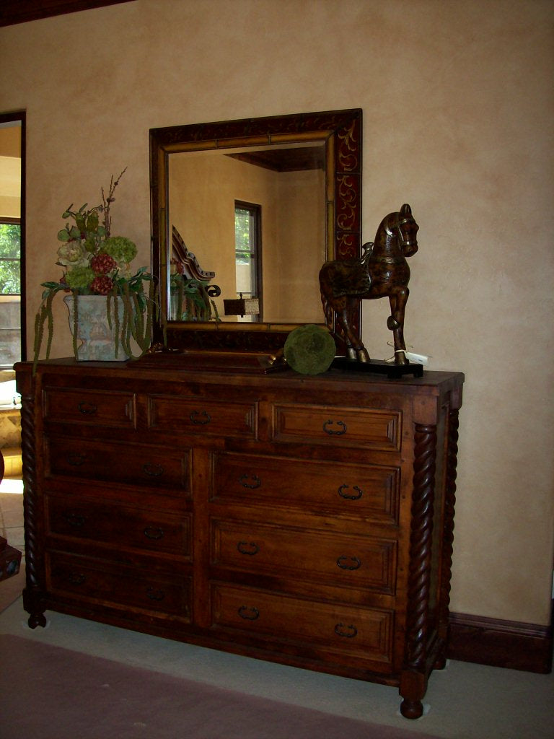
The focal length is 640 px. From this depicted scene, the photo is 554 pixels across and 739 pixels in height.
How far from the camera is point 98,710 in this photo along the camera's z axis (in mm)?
2172

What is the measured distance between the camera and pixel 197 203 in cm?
282

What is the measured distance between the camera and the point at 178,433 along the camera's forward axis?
2.39 metres

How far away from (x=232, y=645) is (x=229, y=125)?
83.2 inches

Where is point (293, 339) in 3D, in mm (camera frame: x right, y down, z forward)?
(58, -108, 2295)

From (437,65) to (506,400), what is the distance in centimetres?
131

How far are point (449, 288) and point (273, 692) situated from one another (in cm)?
164

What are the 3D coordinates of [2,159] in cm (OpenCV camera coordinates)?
(-272, -208, 632)

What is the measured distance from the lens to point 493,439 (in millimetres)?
2484

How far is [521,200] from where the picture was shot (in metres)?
2.37

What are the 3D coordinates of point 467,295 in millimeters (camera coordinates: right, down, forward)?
(740, -288, 2480)

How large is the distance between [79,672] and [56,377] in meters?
1.14

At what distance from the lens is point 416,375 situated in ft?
7.30

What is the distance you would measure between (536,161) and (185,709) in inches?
91.0

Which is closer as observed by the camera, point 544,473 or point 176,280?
point 544,473

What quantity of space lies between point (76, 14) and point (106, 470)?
2.19m

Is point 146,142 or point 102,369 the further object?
point 146,142

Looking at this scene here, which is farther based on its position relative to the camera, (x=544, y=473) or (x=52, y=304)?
(x=52, y=304)

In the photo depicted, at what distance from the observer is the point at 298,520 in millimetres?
2232

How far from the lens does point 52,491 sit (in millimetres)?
2664

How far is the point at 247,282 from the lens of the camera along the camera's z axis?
2.71m
